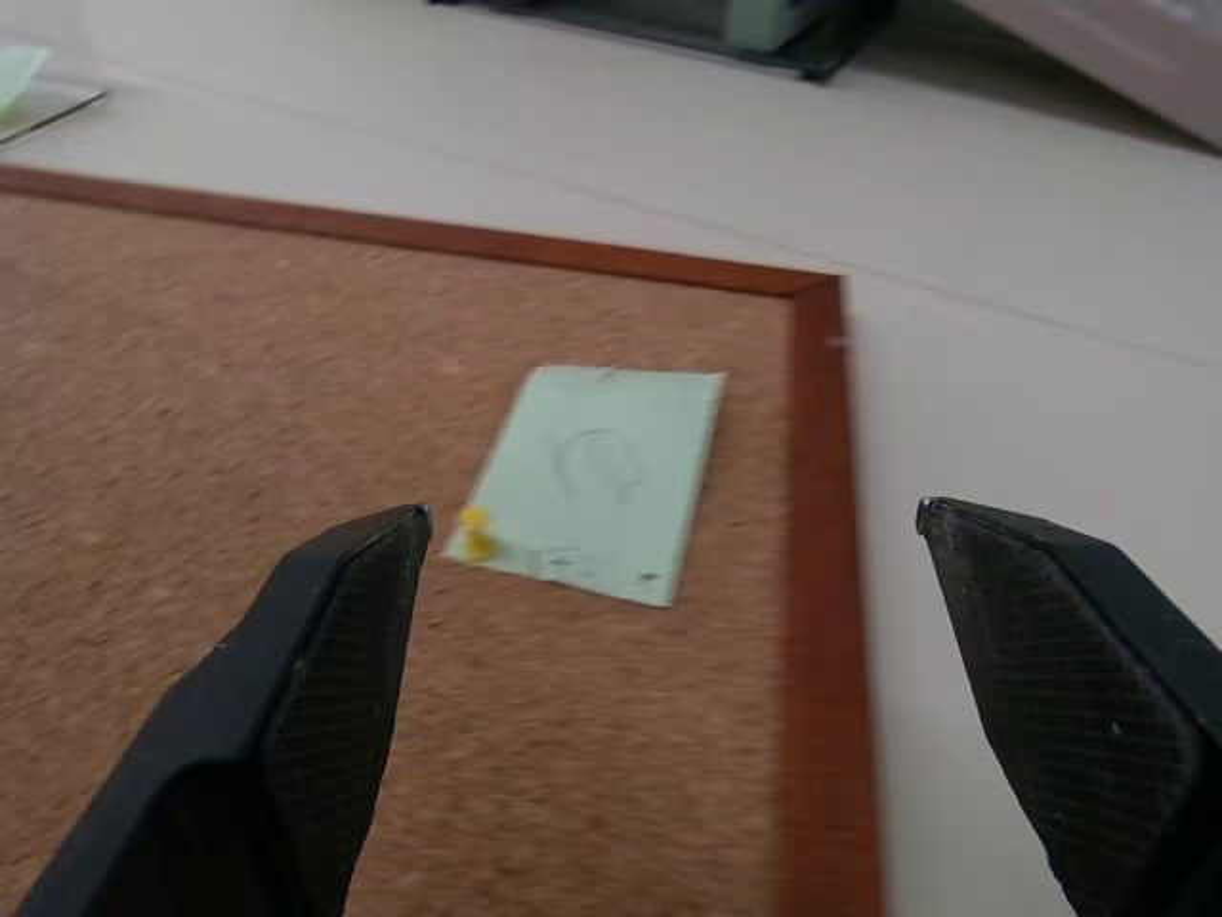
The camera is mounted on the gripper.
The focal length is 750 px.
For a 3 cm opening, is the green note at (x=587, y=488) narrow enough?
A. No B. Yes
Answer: A
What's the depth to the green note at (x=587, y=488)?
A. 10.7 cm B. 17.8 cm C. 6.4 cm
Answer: B
